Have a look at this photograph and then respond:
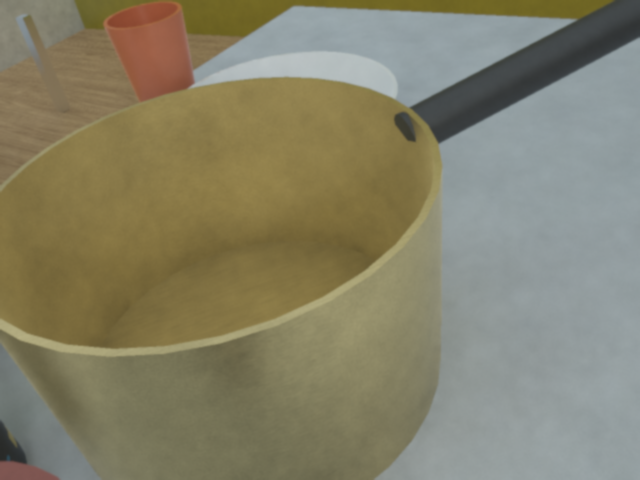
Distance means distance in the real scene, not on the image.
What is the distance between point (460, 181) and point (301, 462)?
261 mm

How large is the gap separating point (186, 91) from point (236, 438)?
0.201 meters

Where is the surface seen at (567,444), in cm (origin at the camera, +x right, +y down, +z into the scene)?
(10.8, 8.9, 26.6)

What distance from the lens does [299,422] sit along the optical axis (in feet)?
0.713

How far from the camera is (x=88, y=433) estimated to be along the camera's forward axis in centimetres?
22.9

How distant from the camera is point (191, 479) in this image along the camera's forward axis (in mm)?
230

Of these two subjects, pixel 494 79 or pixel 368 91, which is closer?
pixel 494 79

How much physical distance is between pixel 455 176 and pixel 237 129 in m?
0.169

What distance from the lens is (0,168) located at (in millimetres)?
2121

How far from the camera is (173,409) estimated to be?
201mm

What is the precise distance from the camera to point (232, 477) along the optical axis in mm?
229

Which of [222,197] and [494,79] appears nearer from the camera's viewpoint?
[494,79]

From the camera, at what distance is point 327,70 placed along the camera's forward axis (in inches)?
21.25

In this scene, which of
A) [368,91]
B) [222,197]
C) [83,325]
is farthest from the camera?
[222,197]

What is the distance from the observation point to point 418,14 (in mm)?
715

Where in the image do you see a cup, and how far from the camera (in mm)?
[152,48], 495 mm

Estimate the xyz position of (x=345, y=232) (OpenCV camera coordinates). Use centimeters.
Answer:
(1.6, -0.5, 37.9)

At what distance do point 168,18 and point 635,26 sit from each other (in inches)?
13.59
